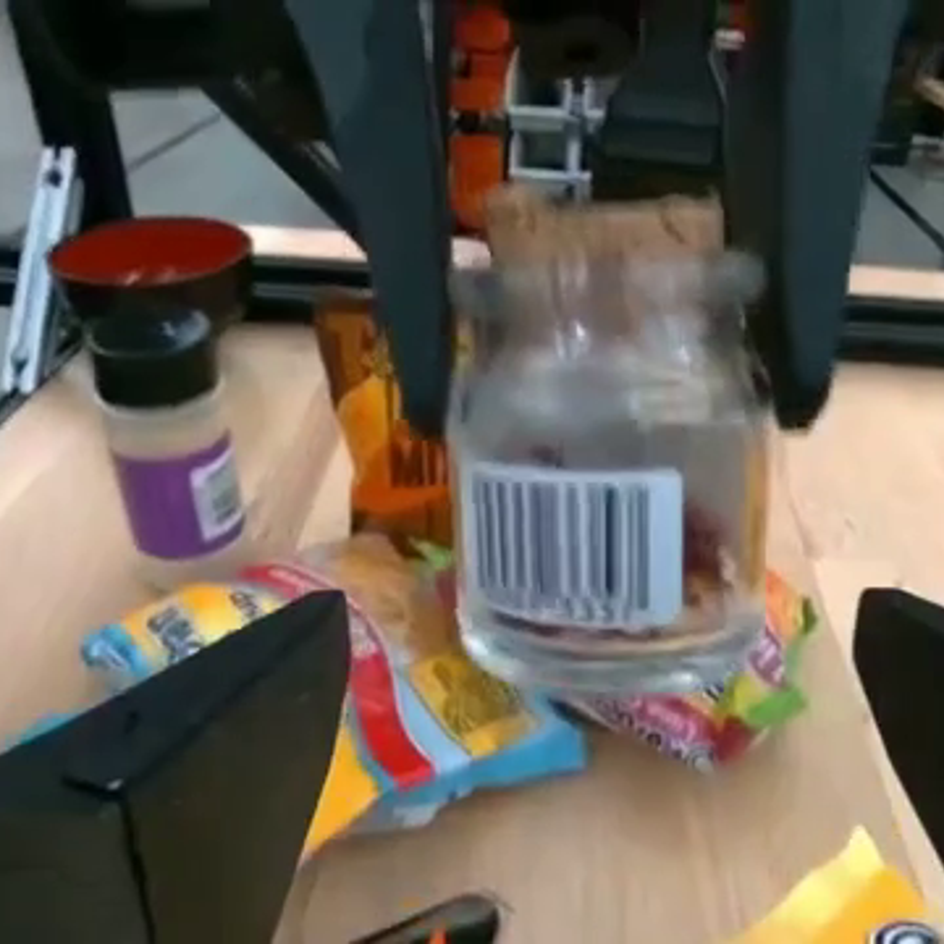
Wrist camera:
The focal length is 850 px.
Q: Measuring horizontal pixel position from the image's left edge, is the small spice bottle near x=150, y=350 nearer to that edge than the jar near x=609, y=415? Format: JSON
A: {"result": "yes"}
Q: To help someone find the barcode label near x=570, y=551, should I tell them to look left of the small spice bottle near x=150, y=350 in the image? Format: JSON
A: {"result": "no"}
